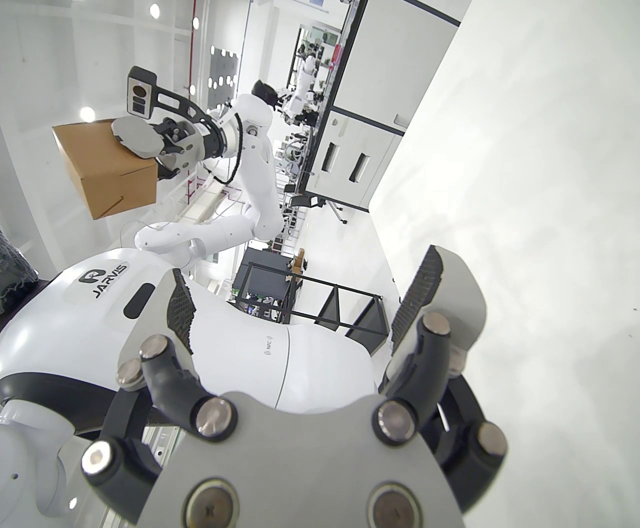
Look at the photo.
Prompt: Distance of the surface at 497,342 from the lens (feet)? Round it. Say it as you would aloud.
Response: one foot

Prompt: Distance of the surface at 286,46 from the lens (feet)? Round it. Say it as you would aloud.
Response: seventeen feet

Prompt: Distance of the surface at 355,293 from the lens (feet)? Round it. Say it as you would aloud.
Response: eight feet

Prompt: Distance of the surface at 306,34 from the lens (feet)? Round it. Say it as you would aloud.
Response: sixteen feet

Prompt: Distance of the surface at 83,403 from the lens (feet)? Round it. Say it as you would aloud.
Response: one foot

